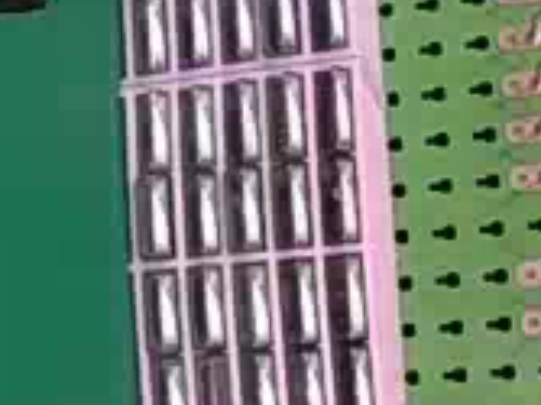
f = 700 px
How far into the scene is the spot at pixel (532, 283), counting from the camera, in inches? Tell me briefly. Depth: 26.9 inches.
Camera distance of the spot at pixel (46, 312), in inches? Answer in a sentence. The camera is 21.2 inches from the spot at pixel (46, 312).
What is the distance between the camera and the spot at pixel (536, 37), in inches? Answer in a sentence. The depth is 28.3 inches.
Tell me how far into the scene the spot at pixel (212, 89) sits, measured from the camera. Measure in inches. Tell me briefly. 25.8 inches, roughly.
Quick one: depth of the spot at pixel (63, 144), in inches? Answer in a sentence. I'd estimate 23.0 inches.
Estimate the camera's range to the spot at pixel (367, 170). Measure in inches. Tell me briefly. About 24.1 inches from the camera.
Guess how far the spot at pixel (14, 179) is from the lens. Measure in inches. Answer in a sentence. Its depth is about 20.6 inches.
